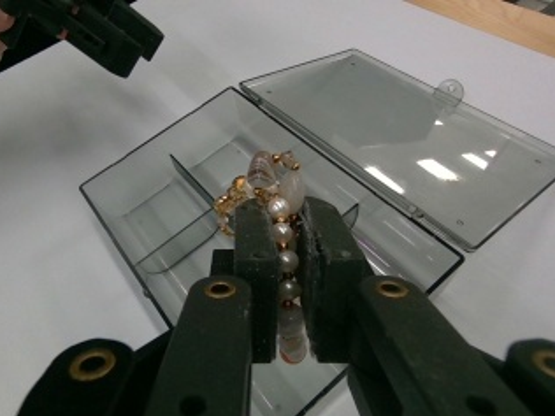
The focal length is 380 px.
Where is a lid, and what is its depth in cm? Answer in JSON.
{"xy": [408, 150], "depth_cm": 26.2}
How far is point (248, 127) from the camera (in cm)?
29.3
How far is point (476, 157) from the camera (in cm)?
24.9
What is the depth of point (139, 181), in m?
0.262
